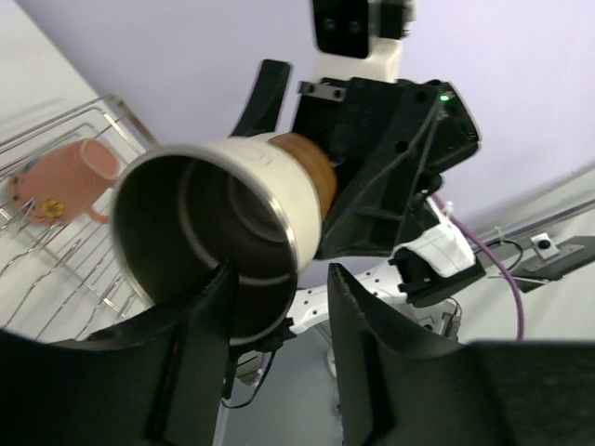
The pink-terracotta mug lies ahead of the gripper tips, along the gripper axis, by 200 mm.
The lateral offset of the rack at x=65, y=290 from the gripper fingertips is 283 mm left.
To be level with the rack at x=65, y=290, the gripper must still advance 138 mm.
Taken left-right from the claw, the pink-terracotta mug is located 253 mm left.
